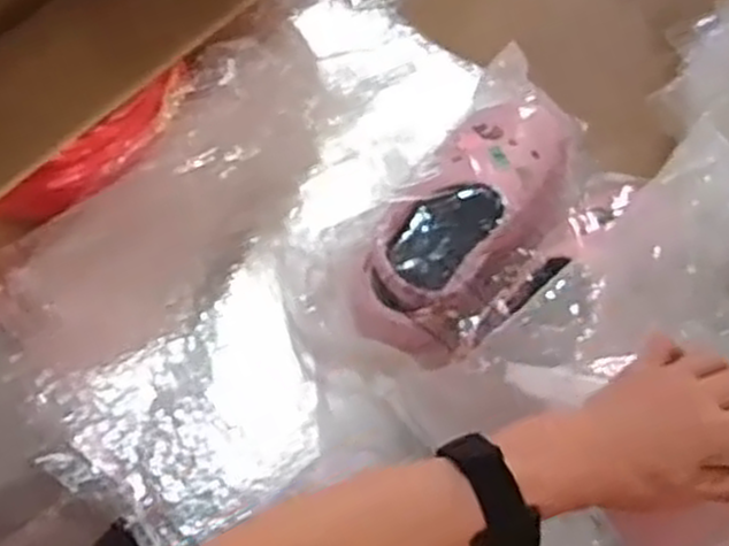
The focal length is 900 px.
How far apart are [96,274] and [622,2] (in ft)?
2.11

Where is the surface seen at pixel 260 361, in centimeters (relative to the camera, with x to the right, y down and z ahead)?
(-8.9, 7.5, 78.1)

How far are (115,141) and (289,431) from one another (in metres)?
0.32

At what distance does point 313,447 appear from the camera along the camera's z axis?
2.459 ft

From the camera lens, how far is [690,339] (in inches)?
30.80

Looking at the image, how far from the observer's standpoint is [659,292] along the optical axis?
0.77 metres

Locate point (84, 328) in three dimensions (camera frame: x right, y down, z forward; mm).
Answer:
(-238, 46, 781)

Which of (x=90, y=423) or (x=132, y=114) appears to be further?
(x=132, y=114)

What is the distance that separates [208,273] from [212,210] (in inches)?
2.46

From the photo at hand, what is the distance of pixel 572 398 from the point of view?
511mm

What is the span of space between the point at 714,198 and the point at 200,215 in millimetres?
466

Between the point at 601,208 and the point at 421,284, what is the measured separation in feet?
0.59

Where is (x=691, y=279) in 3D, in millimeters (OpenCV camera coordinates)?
(291, 6, 784)

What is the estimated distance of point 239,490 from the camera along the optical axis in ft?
2.40

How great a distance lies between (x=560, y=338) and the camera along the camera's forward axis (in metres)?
0.69

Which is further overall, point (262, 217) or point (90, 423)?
point (262, 217)

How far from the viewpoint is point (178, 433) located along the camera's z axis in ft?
2.46

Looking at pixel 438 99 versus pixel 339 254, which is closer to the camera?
pixel 339 254

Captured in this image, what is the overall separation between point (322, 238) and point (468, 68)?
0.26 m

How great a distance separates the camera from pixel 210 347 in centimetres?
78.5

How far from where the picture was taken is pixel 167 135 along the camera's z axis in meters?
0.85
